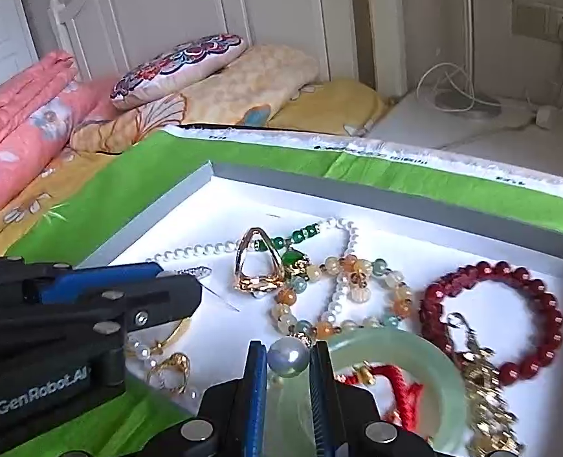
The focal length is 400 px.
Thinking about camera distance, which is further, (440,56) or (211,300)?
(440,56)

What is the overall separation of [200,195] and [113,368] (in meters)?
0.224

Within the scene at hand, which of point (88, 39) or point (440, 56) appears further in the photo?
point (88, 39)

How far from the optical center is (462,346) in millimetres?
163

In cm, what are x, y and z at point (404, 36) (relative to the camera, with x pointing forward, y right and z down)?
(86.4, 29.7, -47.4)

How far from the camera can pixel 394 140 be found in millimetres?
676

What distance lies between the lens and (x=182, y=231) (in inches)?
11.21

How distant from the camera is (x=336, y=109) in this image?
84.1 cm

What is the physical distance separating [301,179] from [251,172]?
1.69 inches

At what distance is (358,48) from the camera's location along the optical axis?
0.927 m

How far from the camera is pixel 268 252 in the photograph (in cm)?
25.5

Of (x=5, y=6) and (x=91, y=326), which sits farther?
(x=5, y=6)

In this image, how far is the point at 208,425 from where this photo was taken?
0.243ft

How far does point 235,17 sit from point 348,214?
1.005 m

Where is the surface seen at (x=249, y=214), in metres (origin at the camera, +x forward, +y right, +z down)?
(0.292, -0.023, -0.011)

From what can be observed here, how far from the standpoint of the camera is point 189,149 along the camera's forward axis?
1.386ft

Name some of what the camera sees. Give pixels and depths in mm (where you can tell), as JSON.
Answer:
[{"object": "dark red bead bracelet", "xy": [535, 290]}, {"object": "gold charm", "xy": [487, 393], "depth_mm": 141}, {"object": "pale green jade bangle", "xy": [419, 353]}]

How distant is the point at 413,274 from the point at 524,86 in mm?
817
